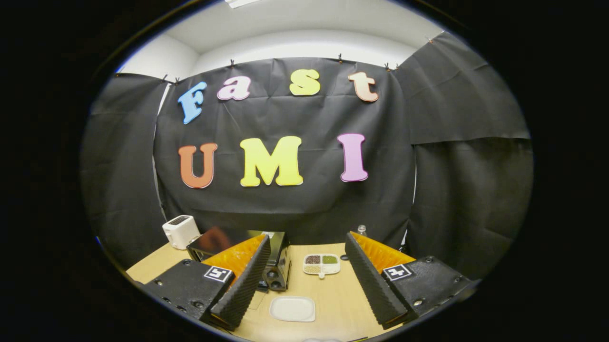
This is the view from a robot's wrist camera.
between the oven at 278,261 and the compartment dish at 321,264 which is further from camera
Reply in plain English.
I think the compartment dish.
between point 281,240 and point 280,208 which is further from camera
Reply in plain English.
I think point 280,208.
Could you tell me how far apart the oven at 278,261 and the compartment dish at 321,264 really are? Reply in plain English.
It comes to 282 mm.
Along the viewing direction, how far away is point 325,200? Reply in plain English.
Depth: 801 mm.
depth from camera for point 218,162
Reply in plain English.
It's 751 mm away.
